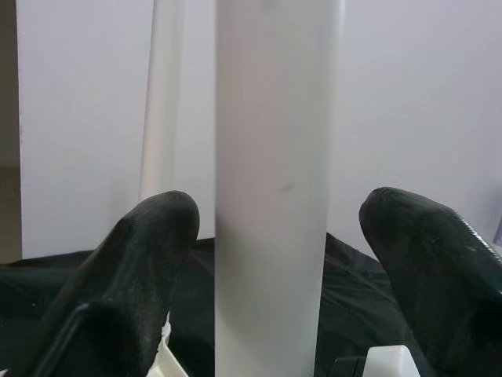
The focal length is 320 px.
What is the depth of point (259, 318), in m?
0.09
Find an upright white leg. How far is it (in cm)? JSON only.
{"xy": [274, 157], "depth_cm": 8.5}
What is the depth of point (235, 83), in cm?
8.6
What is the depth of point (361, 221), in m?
0.10
